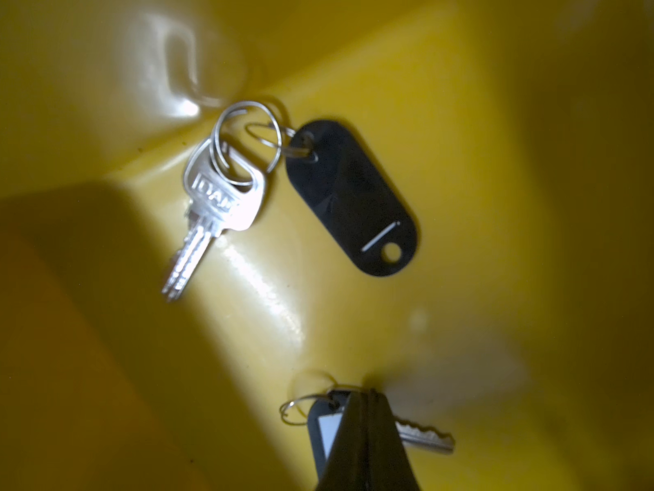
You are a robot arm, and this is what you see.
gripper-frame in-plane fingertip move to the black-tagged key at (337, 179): 0.9 centimetres left, 6.8 centimetres up
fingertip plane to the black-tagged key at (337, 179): 1.9 centimetres
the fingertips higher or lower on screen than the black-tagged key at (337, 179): lower
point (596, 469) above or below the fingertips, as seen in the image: below
